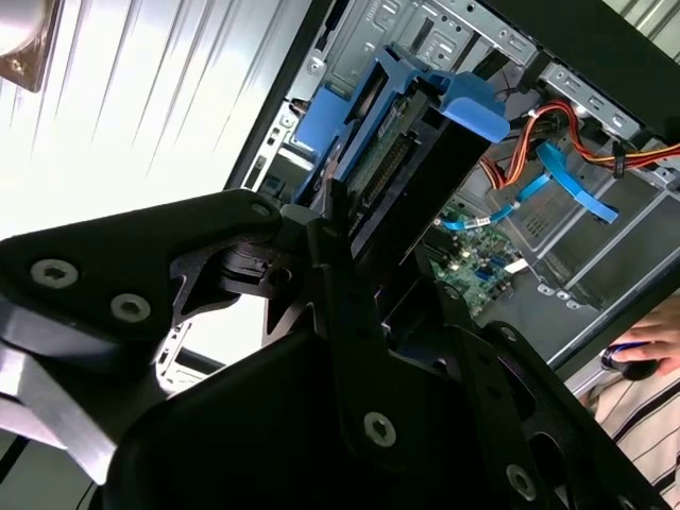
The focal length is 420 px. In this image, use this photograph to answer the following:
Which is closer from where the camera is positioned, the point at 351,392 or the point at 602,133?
the point at 351,392

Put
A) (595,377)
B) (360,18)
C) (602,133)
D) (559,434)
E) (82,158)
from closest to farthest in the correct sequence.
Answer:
(559,434)
(360,18)
(602,133)
(82,158)
(595,377)

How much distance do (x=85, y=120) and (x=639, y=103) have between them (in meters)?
0.494

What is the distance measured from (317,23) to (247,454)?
24.6cm

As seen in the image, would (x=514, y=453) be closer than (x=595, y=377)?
Yes

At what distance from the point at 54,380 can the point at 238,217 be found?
0.166 feet

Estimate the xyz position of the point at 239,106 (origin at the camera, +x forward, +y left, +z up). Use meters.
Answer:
(0.435, 0.103, 0.152)

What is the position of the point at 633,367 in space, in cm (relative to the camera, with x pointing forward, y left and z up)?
(56.5, -40.1, -15.6)

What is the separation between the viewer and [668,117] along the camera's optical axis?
271 millimetres

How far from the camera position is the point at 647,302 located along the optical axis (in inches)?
13.79

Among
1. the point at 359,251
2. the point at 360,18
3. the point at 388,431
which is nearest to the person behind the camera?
the point at 388,431

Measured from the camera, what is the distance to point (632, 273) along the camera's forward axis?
0.361m

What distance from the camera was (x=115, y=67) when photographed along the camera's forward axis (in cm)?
41.3

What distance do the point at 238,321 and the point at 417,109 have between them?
0.293 meters

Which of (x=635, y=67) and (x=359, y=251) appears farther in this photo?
(x=635, y=67)

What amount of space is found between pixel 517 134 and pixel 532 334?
21.5cm

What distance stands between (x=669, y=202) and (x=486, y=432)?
398mm

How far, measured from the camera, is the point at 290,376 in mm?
76

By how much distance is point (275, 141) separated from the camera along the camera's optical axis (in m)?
0.283

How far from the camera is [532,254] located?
368 mm

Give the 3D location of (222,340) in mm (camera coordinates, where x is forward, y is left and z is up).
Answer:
(388, 107, -81)

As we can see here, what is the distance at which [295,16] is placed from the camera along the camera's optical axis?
1.291 feet

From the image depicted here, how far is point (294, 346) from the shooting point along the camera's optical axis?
0.082 meters
